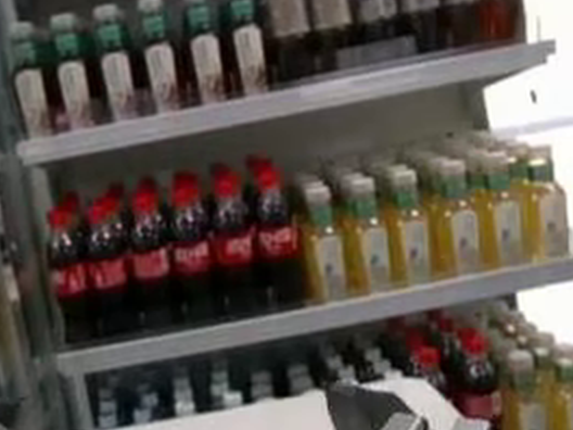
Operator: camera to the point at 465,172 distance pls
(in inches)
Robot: 48.7 in.
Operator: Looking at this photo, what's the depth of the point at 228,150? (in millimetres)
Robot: 1478 mm.
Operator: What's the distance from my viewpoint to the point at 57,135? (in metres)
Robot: 1.125 m.
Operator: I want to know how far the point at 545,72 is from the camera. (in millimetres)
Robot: 1621 mm.
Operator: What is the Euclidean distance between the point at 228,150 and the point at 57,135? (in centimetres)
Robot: 43.1 cm.
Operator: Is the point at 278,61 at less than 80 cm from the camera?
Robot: No.
